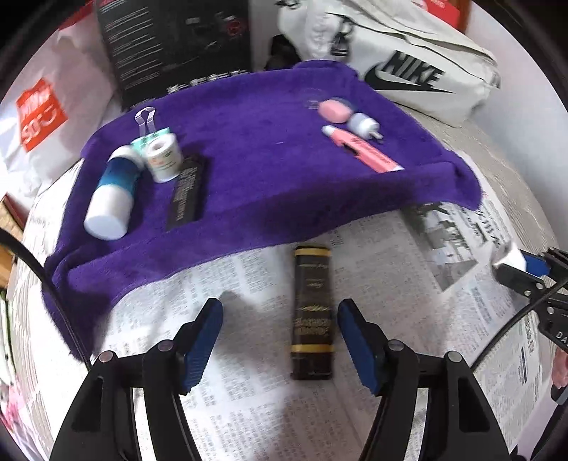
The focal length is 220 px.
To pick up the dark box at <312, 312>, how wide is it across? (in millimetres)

~24 millimetres

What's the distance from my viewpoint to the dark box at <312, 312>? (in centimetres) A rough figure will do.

~12 centimetres

